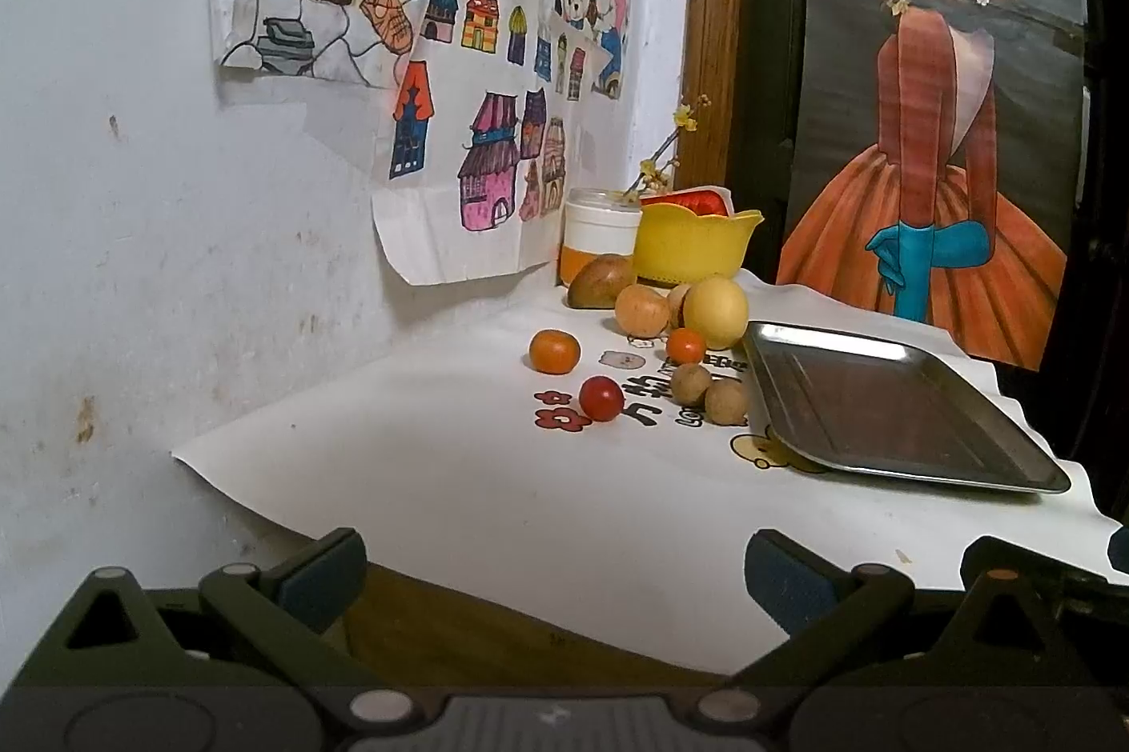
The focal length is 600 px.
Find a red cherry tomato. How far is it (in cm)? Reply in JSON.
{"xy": [600, 400], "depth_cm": 32.2}
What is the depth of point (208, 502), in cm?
26.3
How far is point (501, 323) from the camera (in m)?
0.491
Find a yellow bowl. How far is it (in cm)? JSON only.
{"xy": [681, 245], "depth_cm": 65.6}
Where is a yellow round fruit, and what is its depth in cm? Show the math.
Pixel: (717, 310)
Edges: (692, 286), (742, 335)
Apparent span = sqrt((742 - 692)^2 + (335 - 286)^2) = 70 px
True span ≈ 5.8 cm
Distance from the camera = focal length * true span / apparent span = 600 * 5.8 / 70 = 49.7 cm
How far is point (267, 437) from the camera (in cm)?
25.7
